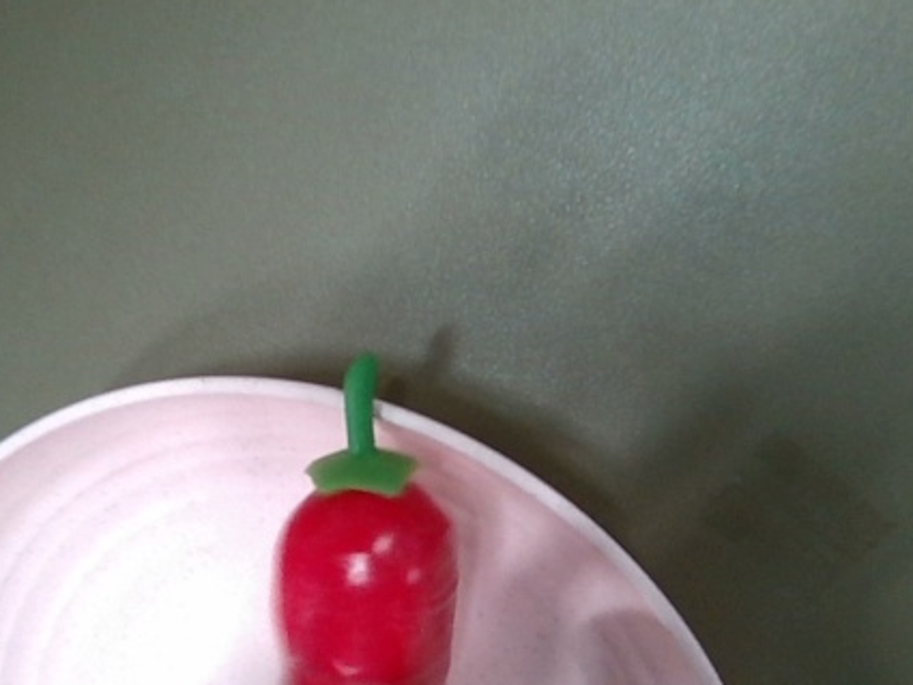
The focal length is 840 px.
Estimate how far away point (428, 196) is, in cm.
15.9
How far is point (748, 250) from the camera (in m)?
0.149
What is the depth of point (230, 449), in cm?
16.6
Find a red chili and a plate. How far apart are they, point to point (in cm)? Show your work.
Red chili: pixel (368, 615), depth ≈ 13.1 cm
Plate: pixel (54, 615), depth ≈ 18.7 cm
Offset in the image plane ≈ 7.6 cm
Depth offset = 18.7 - 13.1 = 5.6 cm
Total distance = √(offset in the image plane² + depth offset²) = √(7.6² + 5.6²) = 9.4 cm
